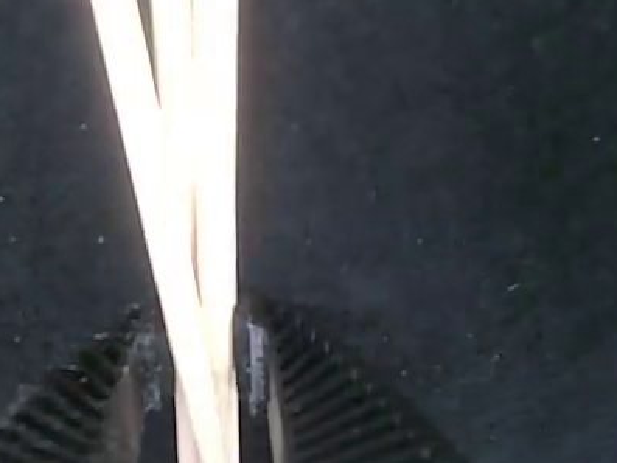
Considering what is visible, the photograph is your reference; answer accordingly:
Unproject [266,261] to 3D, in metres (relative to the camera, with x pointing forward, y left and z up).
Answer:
(0.124, 0.007, -0.005)

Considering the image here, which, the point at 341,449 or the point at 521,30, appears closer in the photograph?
the point at 341,449

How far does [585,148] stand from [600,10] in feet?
0.076

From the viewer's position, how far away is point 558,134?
12.4 cm

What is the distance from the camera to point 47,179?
112 mm

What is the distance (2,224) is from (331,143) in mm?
57

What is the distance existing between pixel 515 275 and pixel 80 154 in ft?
0.266

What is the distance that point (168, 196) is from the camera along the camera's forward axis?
114 millimetres

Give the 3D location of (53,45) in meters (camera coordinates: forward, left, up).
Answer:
(0.102, 0.038, 0.028)

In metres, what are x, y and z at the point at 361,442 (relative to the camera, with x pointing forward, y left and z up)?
(0.093, -0.007, -0.027)

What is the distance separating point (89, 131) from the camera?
109 mm

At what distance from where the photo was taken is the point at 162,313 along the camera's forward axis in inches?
4.75

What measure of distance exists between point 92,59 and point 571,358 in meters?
0.107

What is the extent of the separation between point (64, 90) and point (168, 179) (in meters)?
0.022

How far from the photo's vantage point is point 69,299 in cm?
12.2

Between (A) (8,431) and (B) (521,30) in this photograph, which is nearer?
(A) (8,431)

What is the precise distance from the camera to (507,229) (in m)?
0.130

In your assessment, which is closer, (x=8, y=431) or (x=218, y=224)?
(x=8, y=431)

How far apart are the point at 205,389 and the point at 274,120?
4.9cm

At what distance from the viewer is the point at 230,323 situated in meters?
0.121

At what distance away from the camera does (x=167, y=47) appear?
4.10 inches
